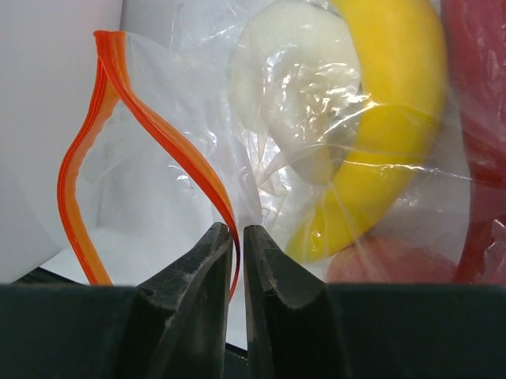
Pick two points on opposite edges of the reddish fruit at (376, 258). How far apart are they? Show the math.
Physical size ~ 5.8 cm
Edges: (334, 258), (448, 259)
Apparent size = sqrt((448 - 334)**2 + (259 - 258)**2) = 114 px
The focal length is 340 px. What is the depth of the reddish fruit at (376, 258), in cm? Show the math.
Distance from the camera = focal length * physical size / apparent size = 340 * 5.8 / 114 = 17.3 cm
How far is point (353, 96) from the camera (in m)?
0.166
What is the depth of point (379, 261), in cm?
18.5
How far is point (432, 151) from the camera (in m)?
0.158
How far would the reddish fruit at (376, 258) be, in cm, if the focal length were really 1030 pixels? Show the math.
Distance from the camera = focal length * physical size / apparent size = 1030 * 5.8 / 114 = 52.4 cm
